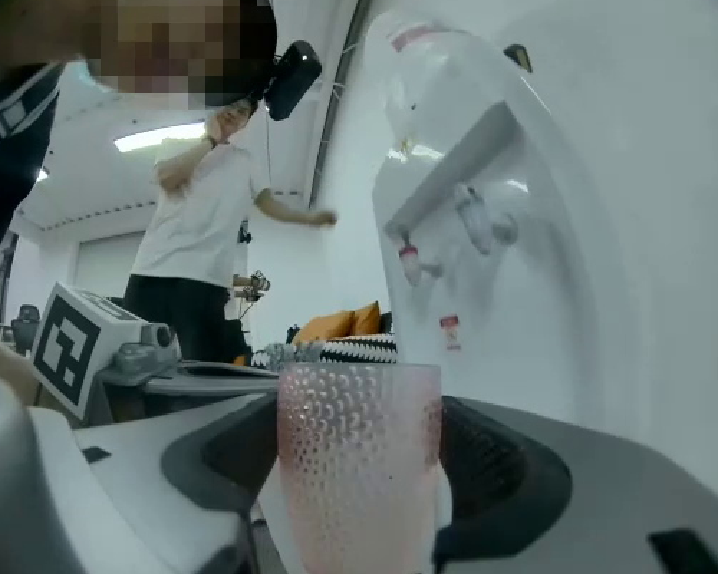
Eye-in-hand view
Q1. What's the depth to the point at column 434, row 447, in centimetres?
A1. The depth is 7.2 centimetres.

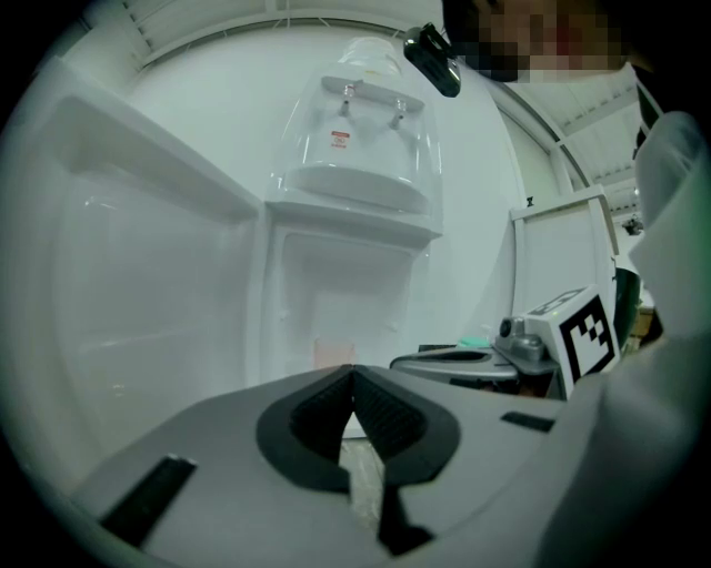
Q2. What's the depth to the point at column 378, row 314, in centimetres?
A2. The depth is 43.7 centimetres.

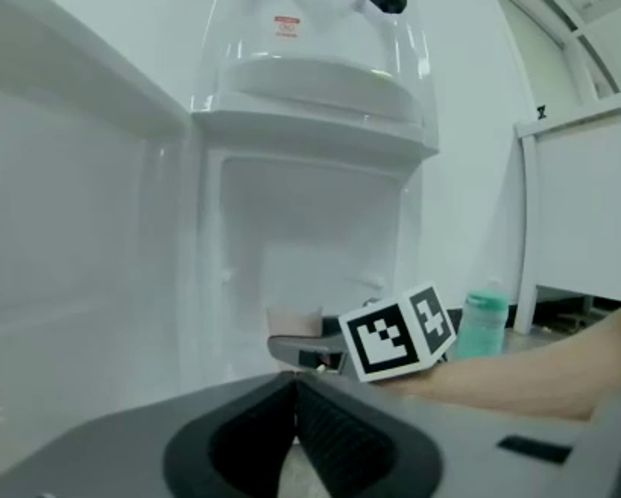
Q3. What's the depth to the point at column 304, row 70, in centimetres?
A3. The depth is 19.9 centimetres.

